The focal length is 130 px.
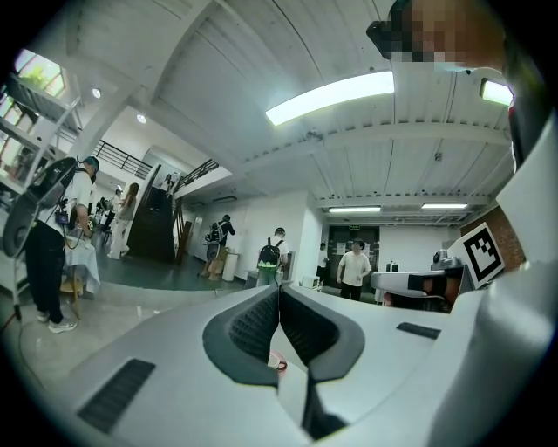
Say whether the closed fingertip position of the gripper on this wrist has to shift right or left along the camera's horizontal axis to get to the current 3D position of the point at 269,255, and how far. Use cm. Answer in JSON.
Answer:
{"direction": "left", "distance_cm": 16.0}

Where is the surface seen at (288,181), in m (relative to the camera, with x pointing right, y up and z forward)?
(0.240, 1.060, 3.299)

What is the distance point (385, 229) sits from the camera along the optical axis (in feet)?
14.499

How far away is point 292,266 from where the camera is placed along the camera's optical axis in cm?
285.7

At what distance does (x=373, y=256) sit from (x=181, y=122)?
672.3 cm

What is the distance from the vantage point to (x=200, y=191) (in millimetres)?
4322

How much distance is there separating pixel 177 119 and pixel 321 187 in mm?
3393

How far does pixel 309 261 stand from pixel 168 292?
3.187 metres

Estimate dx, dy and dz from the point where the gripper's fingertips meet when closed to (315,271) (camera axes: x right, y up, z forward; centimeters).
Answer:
(108.9, -142.3, 365.6)

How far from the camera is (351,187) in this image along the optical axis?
300.5 cm

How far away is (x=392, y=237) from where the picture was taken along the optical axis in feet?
13.757

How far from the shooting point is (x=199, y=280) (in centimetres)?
267.9

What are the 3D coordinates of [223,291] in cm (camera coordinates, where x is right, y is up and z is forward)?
(-117.3, -146.7, 249.8)

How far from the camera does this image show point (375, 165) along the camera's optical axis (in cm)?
210.0

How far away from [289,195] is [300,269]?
6.425 feet

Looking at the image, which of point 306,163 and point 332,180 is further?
point 332,180

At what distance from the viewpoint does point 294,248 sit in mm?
3029

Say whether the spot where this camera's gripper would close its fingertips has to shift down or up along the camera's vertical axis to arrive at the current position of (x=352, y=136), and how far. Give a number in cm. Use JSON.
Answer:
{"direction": "up", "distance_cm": 129.4}

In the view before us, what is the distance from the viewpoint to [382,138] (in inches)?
53.22

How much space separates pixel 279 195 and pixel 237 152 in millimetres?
1716

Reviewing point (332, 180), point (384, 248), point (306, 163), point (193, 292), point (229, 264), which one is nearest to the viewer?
point (193, 292)

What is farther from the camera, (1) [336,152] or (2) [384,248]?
(2) [384,248]

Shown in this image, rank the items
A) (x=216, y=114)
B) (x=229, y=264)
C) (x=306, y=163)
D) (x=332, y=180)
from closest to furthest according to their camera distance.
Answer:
(x=216, y=114), (x=306, y=163), (x=332, y=180), (x=229, y=264)

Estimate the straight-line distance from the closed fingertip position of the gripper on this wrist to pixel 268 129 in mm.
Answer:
2343

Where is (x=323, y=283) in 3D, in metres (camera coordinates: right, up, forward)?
(1.893, -2.568, 5.089)

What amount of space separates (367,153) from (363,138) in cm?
55.1

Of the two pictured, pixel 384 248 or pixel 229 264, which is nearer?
pixel 229 264
